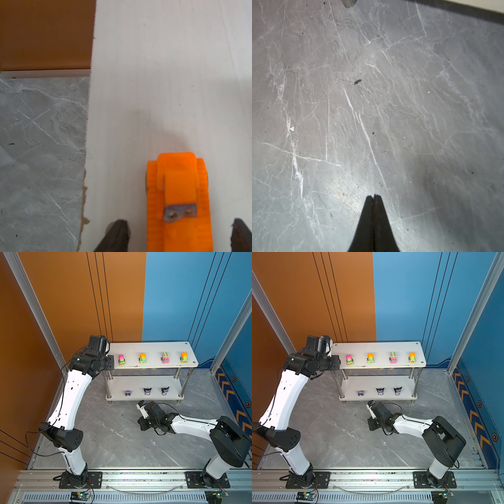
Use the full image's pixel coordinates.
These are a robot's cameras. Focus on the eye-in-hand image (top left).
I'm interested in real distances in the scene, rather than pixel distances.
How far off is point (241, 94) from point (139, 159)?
0.243 ft

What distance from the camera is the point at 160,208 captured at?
0.093m

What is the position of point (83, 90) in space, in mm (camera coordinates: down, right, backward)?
(-81, -96, -551)

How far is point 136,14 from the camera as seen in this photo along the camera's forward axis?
156 mm

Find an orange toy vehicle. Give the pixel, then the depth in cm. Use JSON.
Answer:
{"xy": [179, 187], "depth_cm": 8.1}

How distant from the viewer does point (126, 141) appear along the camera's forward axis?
12.5cm

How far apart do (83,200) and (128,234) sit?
0.031 metres

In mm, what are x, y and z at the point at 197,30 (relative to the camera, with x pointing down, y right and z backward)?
(-66, 52, -144)

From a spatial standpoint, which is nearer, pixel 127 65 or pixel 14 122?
pixel 127 65

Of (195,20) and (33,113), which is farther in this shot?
(33,113)

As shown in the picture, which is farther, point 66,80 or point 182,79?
point 66,80

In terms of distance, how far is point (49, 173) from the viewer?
499mm

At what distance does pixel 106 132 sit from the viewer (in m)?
0.129

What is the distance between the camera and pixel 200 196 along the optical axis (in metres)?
0.090

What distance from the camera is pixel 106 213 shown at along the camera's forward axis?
0.377 feet

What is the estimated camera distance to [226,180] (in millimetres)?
108

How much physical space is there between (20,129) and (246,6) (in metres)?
0.516

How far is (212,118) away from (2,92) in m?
0.572
